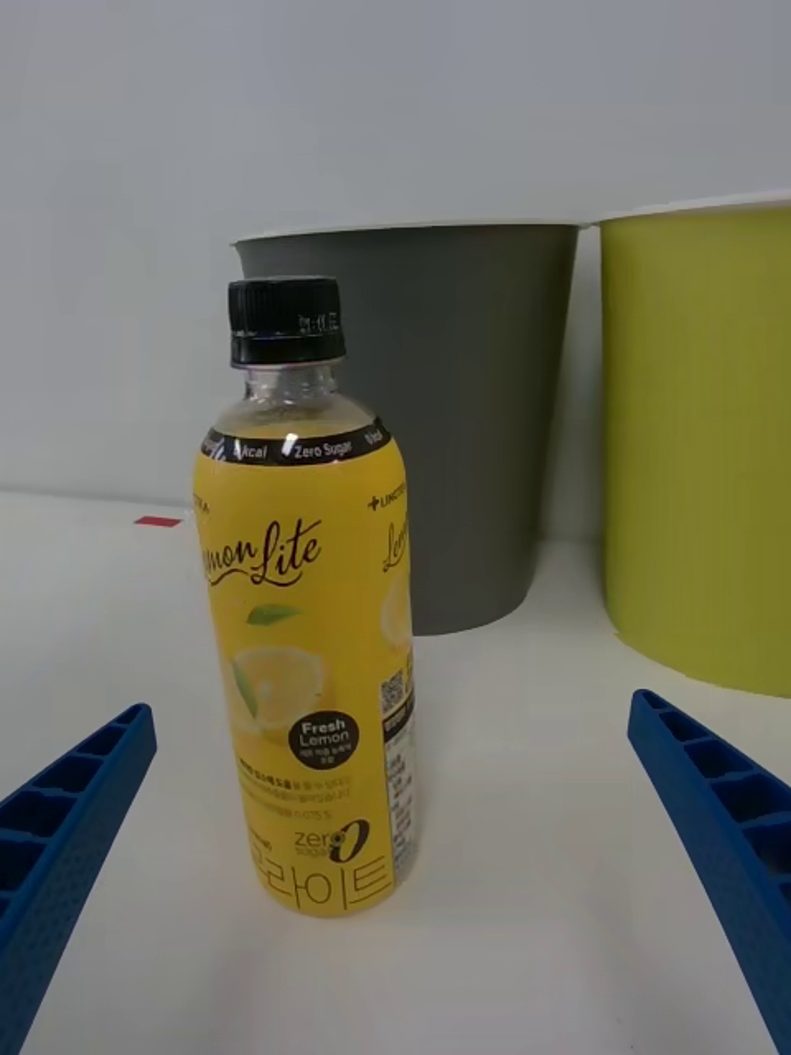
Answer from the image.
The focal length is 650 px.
How wide do my fingers need to spread to hold the bottle? Roughly is fine. Spell it out.
Six centimetres
Who's farther from the camera here, the bottle or the gray bin?
The gray bin
